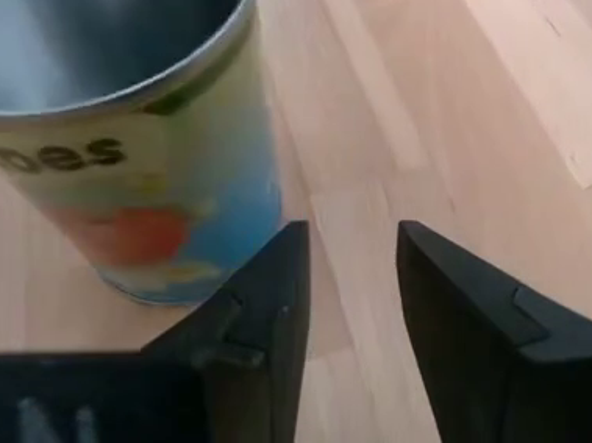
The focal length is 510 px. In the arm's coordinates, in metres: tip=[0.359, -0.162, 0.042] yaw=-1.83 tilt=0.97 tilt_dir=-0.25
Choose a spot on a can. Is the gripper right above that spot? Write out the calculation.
Can: at (63, 22)
Spot straight below the gripper: (351, 325)
Gap right in the picture ≈ -0.059 m
Gap up in the picture ≈ 0.032 m
Picture right, in the arm's axes = (cos(yaw), sin(yaw)) = (cos(-1.83), sin(-1.83)) = (-0.256, -0.967)
Picture up, in the arm's axes = (-sin(yaw), cos(yaw)) = (0.967, -0.256)
Move = gap right * picture right + gap up * picture up = -0.059 * (-0.256, -0.967) + 0.032 * (0.967, -0.256) = (0.046, 0.049) m
Goal = tip + move = (0.359, -0.162) + (0.046, 0.049) = (0.405, -0.113) m
Length of the move = sqrt(0.046^2 + 0.049^2) = 0.067 m
Lined up (within 0.02 m)? 0.067 >= 0.02, so no
